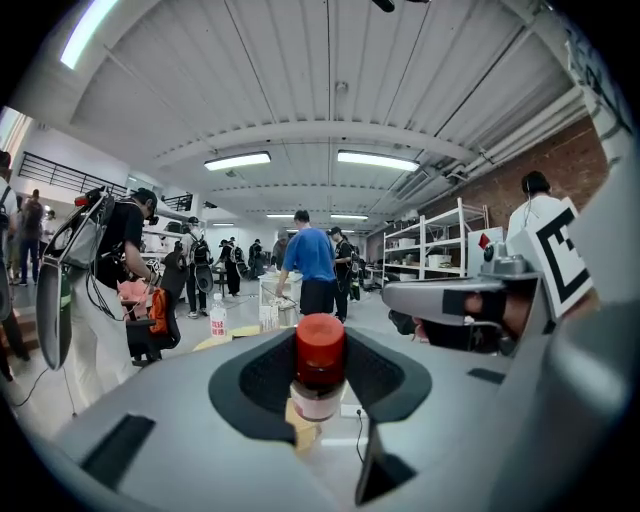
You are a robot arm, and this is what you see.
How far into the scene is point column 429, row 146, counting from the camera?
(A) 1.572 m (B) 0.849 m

(A)

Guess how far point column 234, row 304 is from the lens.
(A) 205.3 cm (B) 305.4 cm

(B)

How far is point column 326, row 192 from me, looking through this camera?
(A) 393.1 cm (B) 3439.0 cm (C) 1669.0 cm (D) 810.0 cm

(A)

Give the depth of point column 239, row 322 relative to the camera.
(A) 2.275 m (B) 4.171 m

(A)

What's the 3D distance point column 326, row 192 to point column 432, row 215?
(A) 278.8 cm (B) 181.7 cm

(A)

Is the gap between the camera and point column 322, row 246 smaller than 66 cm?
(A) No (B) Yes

(A)

